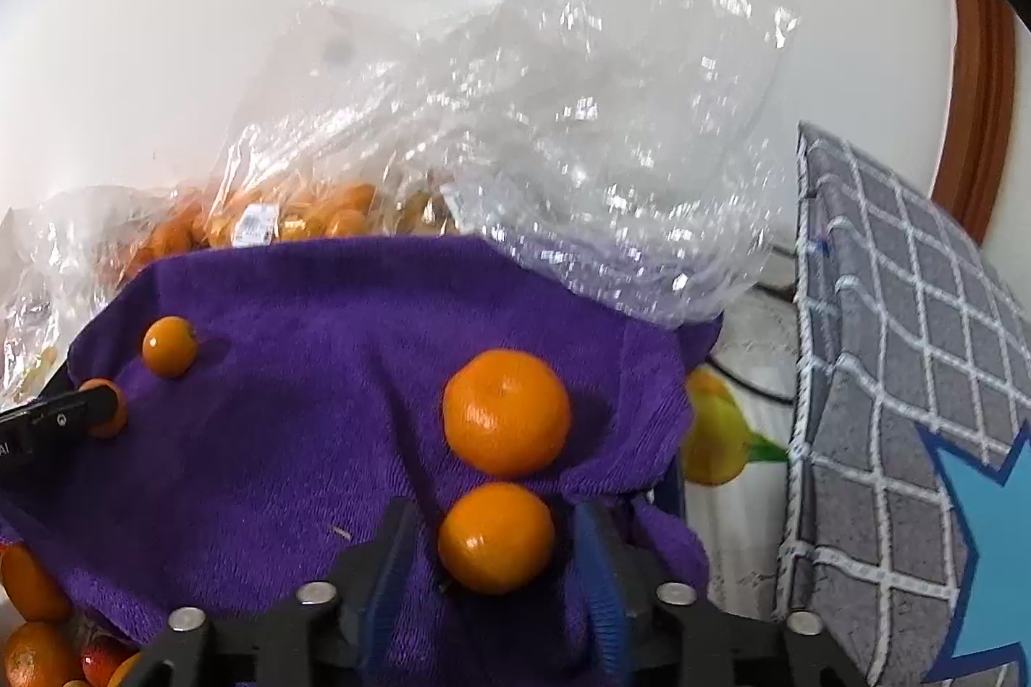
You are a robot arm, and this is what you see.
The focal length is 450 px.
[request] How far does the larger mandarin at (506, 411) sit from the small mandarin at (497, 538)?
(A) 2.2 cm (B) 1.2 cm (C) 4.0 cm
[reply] (C) 4.0 cm
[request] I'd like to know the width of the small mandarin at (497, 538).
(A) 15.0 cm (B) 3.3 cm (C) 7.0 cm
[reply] (B) 3.3 cm
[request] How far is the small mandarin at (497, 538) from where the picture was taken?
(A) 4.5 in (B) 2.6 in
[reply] (A) 4.5 in
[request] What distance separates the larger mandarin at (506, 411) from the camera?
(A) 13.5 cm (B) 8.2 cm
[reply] (A) 13.5 cm
